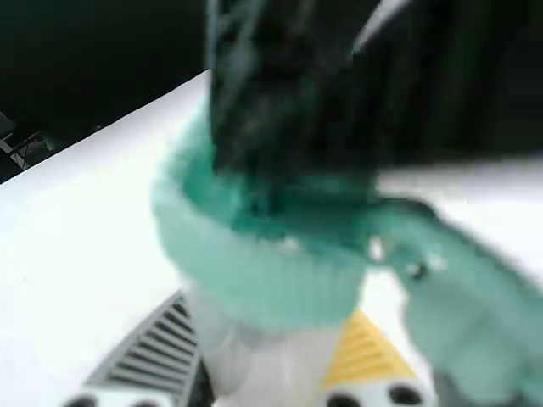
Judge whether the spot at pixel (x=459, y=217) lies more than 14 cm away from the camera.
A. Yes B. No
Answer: A. Yes
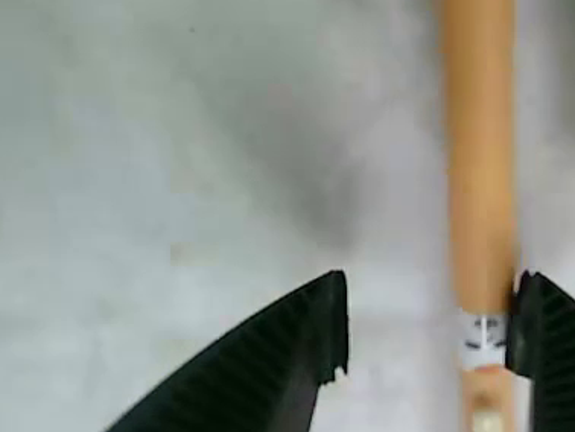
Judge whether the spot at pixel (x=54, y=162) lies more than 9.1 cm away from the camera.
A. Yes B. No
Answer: A. Yes
